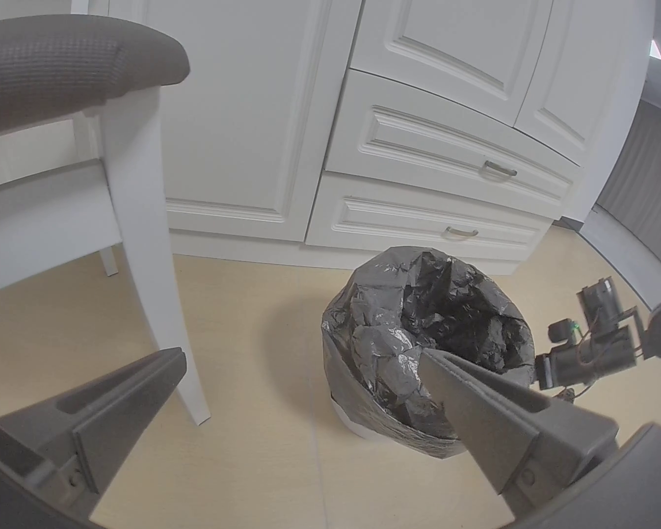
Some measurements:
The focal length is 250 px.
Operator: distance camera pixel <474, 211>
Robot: 0.595 m
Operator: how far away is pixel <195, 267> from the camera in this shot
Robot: 0.535 m
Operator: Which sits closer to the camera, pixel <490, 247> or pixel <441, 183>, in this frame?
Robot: pixel <441, 183>
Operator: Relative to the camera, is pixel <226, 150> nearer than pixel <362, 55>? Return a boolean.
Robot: false
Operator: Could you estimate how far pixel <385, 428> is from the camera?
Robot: 0.238 m
